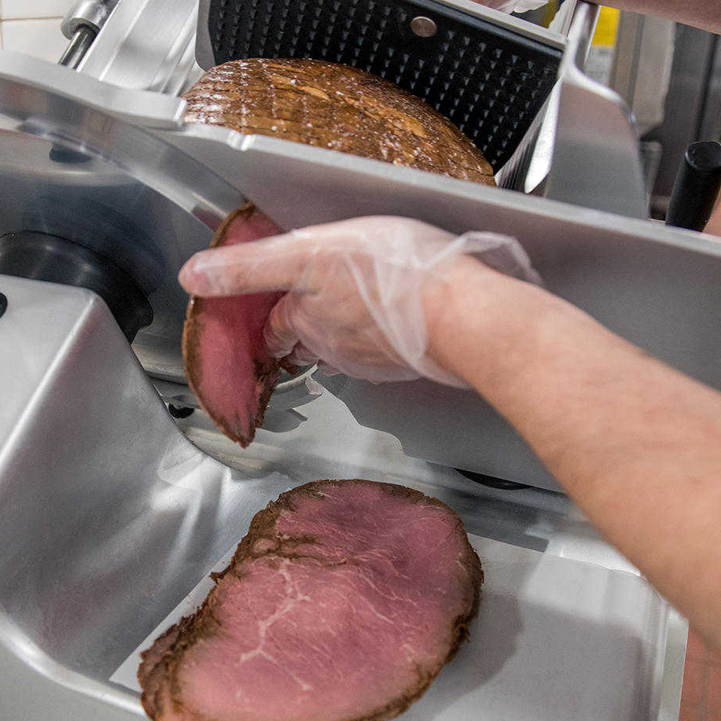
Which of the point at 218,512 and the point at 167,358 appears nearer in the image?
the point at 218,512

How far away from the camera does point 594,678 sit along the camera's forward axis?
2.49ft

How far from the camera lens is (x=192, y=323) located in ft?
2.09

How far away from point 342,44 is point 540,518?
635mm

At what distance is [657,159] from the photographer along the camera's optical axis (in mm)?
4101

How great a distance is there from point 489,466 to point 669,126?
374 centimetres

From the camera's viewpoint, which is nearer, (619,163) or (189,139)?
(189,139)

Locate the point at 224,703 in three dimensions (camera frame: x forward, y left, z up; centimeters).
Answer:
(63, 11, -28)

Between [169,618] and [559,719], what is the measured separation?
1.24 feet

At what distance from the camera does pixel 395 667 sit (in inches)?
26.6

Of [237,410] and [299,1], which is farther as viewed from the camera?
[299,1]

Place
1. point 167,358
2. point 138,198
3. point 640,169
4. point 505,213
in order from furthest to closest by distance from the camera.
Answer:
point 167,358, point 640,169, point 138,198, point 505,213

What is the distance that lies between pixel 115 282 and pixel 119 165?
212 millimetres

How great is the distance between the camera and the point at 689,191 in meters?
0.98

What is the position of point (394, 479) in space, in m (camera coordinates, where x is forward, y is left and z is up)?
(1.05, -0.04, -0.16)

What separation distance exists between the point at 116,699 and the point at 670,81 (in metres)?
4.17

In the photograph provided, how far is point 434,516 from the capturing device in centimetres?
85

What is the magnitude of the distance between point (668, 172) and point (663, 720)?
396cm

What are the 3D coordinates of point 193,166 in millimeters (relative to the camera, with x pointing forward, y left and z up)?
(653, 140, 163)

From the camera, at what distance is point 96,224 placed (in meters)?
0.79

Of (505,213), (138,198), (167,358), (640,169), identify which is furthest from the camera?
(167,358)

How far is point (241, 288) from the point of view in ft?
2.05

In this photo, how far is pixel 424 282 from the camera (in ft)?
1.97
